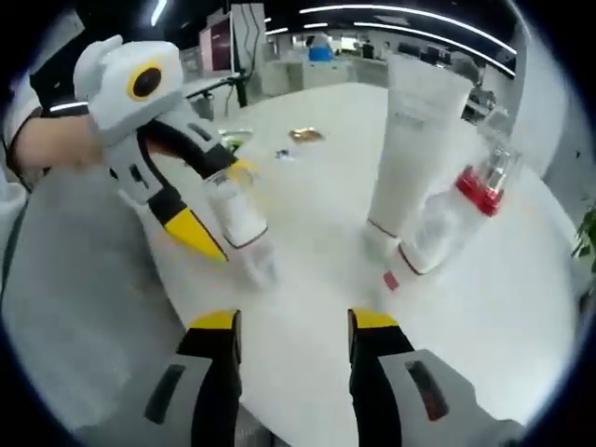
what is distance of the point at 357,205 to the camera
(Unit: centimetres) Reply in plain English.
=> The point at 357,205 appears at a camera distance of 25 cm.
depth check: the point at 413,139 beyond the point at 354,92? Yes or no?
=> No.
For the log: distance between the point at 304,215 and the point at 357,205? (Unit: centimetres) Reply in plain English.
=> Going straight from the point at 304,215 to the point at 357,205 covers 7 cm.
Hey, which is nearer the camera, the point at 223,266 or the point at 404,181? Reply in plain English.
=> Of the point at 223,266 and the point at 404,181, the one in front from the camera's view is the point at 404,181.
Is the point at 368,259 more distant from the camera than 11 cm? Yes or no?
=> Yes.
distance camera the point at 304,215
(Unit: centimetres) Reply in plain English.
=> Measured from the camera, the point at 304,215 is 25 cm away.
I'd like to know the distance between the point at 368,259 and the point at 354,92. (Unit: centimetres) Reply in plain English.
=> The point at 354,92 lies at a distance from the point at 368,259 of about 82 cm.
